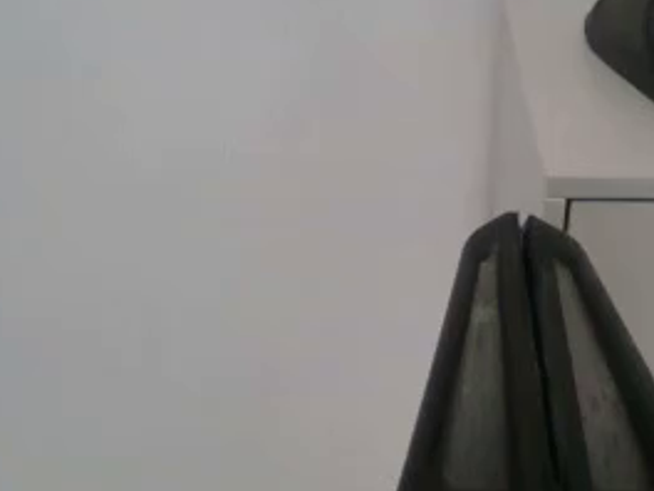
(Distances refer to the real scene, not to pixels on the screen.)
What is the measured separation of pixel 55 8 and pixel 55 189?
11.9 centimetres

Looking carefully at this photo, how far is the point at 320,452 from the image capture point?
663 millimetres

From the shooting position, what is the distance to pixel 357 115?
0.512 m

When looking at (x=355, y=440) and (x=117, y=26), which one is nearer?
(x=117, y=26)

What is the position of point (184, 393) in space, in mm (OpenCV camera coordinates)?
(-109, 115, 641)

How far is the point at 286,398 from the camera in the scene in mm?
635

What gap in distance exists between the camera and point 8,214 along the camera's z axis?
573 millimetres

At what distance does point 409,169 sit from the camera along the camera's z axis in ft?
1.722

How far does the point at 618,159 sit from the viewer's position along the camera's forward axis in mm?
268

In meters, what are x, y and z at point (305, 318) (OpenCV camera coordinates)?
(-0.015, 0.054, 0.594)

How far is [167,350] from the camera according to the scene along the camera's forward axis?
621 mm

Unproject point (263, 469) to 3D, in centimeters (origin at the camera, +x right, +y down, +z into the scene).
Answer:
(-5.2, 18.8, 67.8)

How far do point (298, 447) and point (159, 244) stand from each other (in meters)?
0.208

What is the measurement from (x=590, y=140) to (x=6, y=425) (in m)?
0.554

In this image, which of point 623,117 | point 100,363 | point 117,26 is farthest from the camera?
point 100,363

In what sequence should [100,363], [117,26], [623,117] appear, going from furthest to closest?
[100,363] → [117,26] → [623,117]

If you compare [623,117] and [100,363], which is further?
[100,363]

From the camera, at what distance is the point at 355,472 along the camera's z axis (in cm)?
67.2

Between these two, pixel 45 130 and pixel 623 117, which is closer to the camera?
pixel 623 117

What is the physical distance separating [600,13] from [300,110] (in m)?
0.214

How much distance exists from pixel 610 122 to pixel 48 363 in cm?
48.3

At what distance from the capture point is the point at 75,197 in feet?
1.843

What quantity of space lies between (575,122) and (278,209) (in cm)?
28.6
